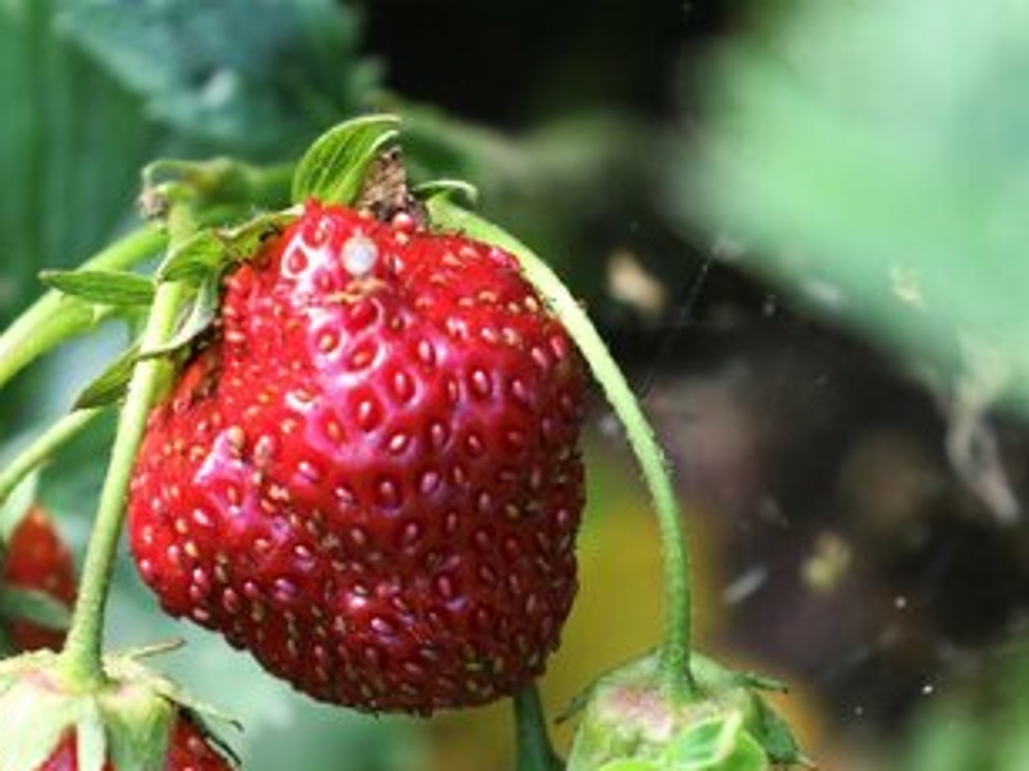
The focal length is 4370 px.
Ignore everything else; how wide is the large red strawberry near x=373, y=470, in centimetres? ~3.0 cm
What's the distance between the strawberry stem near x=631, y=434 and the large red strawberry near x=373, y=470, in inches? ~0.7 in
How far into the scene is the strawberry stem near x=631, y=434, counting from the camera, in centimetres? ~28.8 cm
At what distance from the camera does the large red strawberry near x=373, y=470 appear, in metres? ~0.292 m
